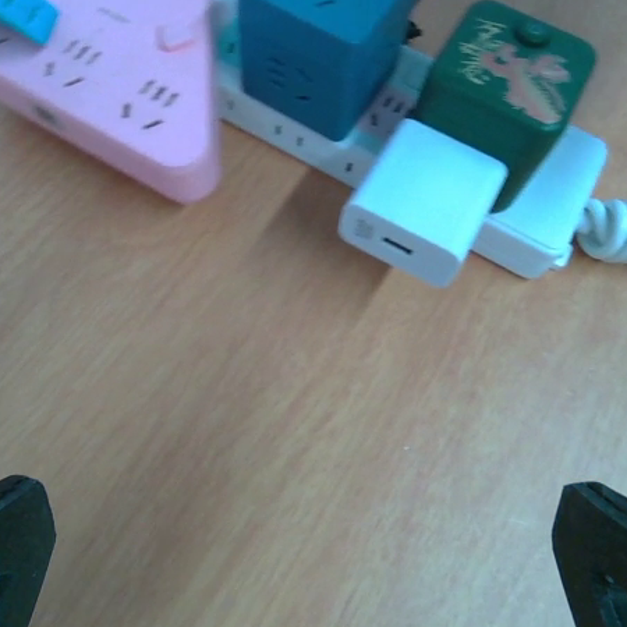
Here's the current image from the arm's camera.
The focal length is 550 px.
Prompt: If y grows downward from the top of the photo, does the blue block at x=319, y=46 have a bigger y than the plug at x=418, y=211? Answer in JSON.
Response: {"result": "no"}

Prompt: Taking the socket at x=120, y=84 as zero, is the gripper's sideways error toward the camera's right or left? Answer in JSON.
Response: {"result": "right"}

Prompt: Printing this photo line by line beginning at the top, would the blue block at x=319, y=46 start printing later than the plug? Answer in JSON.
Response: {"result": "no"}

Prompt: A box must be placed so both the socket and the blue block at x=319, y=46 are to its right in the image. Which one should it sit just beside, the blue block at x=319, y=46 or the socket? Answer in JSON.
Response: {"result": "the socket"}

